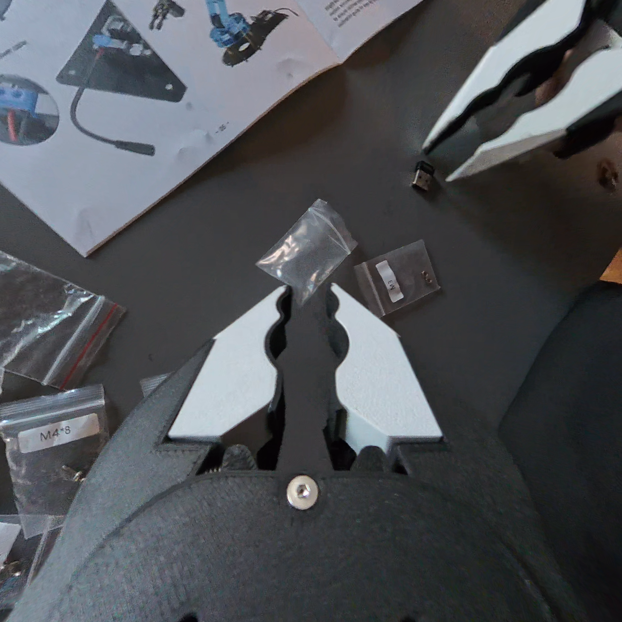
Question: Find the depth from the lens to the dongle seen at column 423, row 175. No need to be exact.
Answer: 19 centimeters

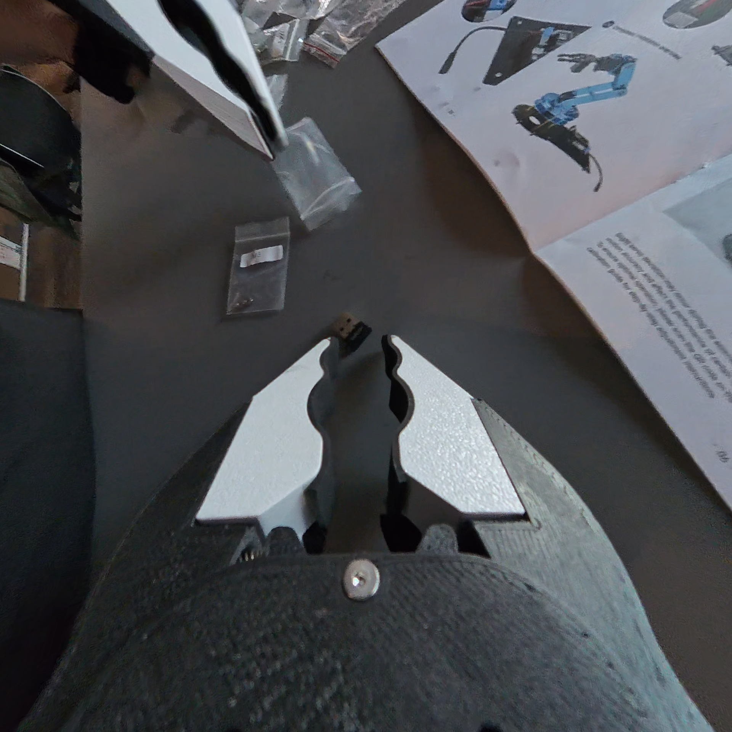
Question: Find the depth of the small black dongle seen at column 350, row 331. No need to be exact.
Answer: 16 centimeters

